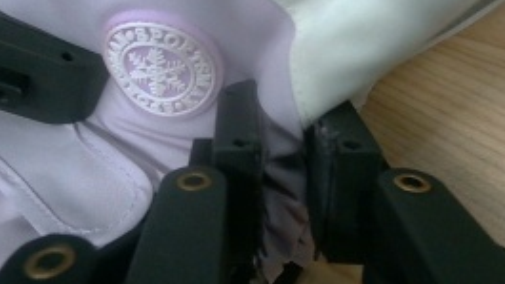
1. How wide does the hand have to open to take the round embossed badge located at [162, 65]?
A: 25 millimeters
B: 12 millimeters
C: 6 millimeters
A: 25 millimeters
2. How far off is the round embossed badge located at [162, 65] from whoever took this picture?
A: 188 millimeters
B: 89 millimeters
B: 89 millimeters
